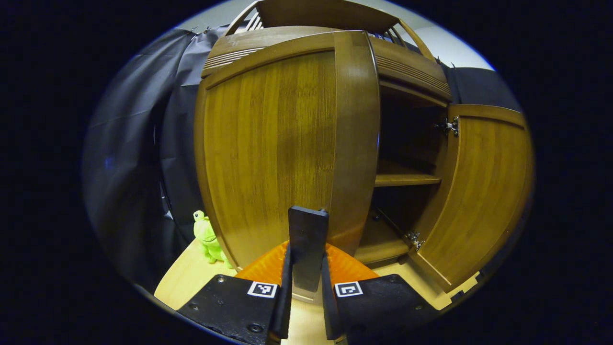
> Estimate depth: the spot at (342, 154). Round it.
Looks like 0.10 m.
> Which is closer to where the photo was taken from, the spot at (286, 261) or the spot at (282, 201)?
The spot at (286, 261) is closer.
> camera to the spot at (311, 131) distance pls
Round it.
0.10 m or so.
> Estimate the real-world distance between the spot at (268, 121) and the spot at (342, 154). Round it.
That's roughly 0.06 m.
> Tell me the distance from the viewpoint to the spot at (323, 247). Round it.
Looks like 0.10 m.
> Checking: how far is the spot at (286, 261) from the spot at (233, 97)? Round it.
About 0.16 m.
